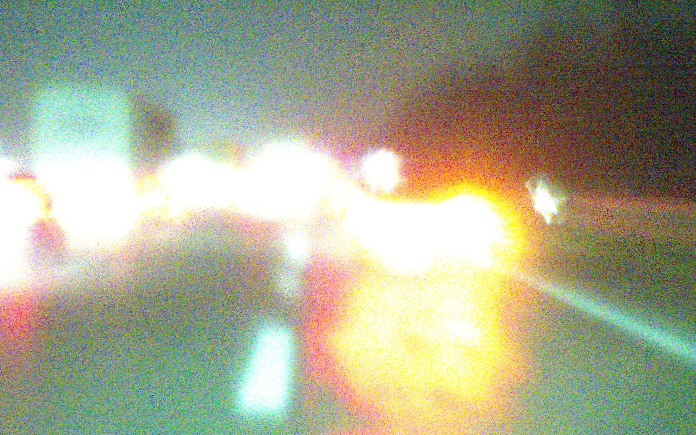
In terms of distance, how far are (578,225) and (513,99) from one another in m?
2.03

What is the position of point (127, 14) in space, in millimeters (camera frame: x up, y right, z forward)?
(2835, -3097, 23662)

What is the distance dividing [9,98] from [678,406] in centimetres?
1439

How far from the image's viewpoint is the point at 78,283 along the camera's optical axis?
78.1 feet

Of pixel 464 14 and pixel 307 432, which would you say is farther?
pixel 464 14

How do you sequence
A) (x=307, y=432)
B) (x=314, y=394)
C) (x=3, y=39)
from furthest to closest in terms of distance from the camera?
1. (x=3, y=39)
2. (x=314, y=394)
3. (x=307, y=432)

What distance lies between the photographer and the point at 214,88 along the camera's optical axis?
23890 millimetres

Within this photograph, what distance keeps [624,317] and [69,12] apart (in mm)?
9224

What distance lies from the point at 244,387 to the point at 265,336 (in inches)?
163

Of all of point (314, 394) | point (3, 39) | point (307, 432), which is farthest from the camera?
point (3, 39)

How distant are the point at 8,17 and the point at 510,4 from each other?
7.10 metres

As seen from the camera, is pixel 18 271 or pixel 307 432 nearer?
pixel 307 432

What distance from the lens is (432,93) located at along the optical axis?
23922 mm

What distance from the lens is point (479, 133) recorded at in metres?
23.9

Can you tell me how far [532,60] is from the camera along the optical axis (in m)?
23.8

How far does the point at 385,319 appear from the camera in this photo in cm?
2413

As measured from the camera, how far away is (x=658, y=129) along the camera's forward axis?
78.8ft

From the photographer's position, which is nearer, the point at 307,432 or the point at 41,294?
the point at 307,432

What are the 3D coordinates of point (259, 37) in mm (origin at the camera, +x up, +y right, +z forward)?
(2538, -1255, 23888)

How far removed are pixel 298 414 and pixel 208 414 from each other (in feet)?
2.14

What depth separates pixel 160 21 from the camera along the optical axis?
78.2 ft

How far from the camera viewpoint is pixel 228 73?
23871mm

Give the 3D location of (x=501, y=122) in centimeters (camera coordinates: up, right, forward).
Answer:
(135, 219, 2393)
